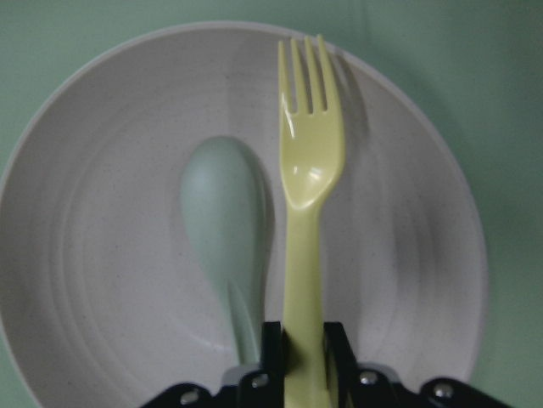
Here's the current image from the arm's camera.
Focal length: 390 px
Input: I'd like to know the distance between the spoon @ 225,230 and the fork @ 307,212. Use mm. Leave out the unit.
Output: 34
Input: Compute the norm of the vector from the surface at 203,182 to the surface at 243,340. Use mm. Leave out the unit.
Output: 72
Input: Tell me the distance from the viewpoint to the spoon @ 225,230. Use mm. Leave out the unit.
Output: 158
